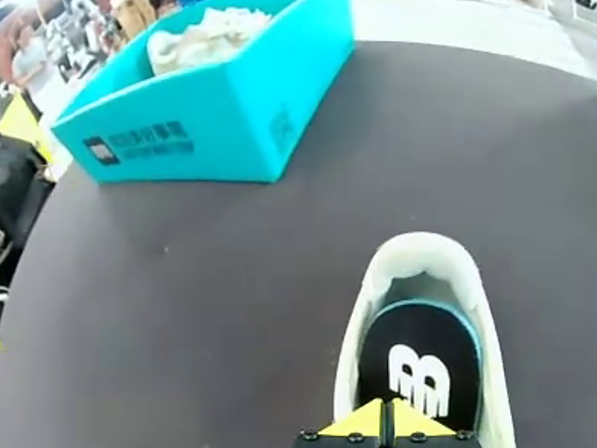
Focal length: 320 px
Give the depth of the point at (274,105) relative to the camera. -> ~0.289 metres
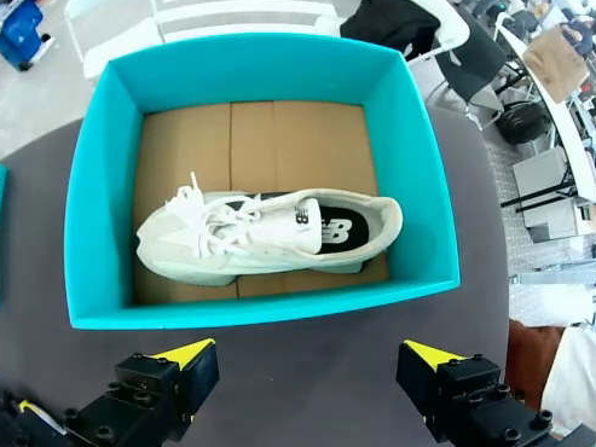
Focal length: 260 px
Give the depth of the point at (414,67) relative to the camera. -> ~1.493 metres
